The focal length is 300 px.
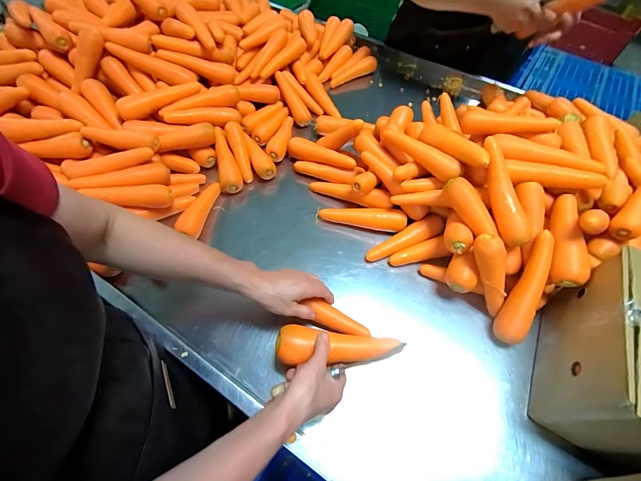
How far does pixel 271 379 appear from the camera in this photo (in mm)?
483

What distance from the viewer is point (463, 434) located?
1.516ft

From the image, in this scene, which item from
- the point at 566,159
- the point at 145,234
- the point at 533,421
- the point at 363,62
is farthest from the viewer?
the point at 363,62

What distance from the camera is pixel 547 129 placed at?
59.6 cm

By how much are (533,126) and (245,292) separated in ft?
2.069

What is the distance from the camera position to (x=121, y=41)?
748 mm

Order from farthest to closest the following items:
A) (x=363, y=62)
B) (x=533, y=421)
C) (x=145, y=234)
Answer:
(x=363, y=62) → (x=533, y=421) → (x=145, y=234)

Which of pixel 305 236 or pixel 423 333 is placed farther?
pixel 305 236

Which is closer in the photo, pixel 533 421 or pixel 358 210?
pixel 533 421

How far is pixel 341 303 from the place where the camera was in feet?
1.841

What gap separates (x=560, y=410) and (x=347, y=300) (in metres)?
0.344

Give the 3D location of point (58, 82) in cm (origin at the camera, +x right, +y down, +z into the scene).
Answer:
(-69.3, -41.9, 79.6)

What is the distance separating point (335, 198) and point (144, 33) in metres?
0.644

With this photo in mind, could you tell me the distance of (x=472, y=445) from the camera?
454 millimetres

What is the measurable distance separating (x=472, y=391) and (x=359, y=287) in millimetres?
250

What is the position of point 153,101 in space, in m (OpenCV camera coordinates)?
(-0.402, -0.334, 0.725)

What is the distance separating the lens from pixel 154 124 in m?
0.725

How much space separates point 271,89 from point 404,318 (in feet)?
2.292

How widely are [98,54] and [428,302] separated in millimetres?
976

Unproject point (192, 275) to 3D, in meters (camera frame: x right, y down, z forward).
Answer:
(-0.181, 0.050, 0.424)

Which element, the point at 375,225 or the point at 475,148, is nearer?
the point at 475,148

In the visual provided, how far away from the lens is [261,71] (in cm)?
87.7

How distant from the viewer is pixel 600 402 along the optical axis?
14.79 inches
